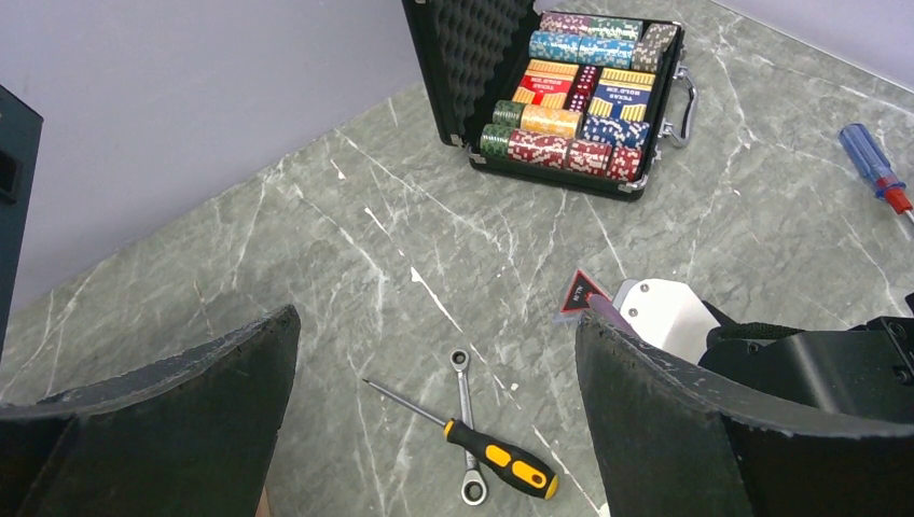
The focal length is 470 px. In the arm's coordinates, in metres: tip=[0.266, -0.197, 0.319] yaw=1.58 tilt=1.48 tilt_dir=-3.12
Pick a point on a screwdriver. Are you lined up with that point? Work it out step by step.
Screwdriver: pixel (515, 465)
Spot straight below the gripper: (496, 475)
Offset right in the picture ≈ 0.017 m
Offset up in the picture ≈ 0.005 m
Picture right, in the arm's axes = (cos(yaw), sin(yaw)) = (cos(1.58), sin(1.58)) = (-0.009, 1.000)
Picture up, in the arm's axes = (-sin(yaw), cos(yaw)) = (-1.000, -0.009)
Move = offset right × picture right + offset up × picture up = 0.017 × (-0.009, 1.000) + 0.005 × (-1.000, -0.009) = (-0.005, 0.017) m
Goal = tip + move = (0.266, -0.197) + (-0.005, 0.017) = (0.261, -0.180) m
Distance to move = √((-0.005)² + 0.017²) = 0.018 m
Lined up (within 0.02 m)? 0.018 < 0.02, so yes
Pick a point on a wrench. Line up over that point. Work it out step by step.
Wrench: pixel (474, 490)
Spot straight below the gripper: (496, 475)
Offset right in the picture ≈ -0.019 m
Offset up in the picture ≈ -0.009 m
Picture right, in the arm's axes = (cos(yaw), sin(yaw)) = (cos(1.58), sin(1.58)) = (-0.009, 1.000)
Picture up, in the arm's axes = (-sin(yaw), cos(yaw)) = (-1.000, -0.009)
Move = offset right × picture right + offset up × picture up = -0.019 × (-0.009, 1.000) + (-0.009) × (-1.000, -0.009) = (0.009, -0.019) m
Goal = tip + move = (0.266, -0.197) + (0.009, -0.019) = (0.275, -0.216) m
Distance to move = √(0.009² + (-0.019)²) = 0.021 m
Lined up already (within 0.02 m)? 0.021 ≥ 0.02, so no
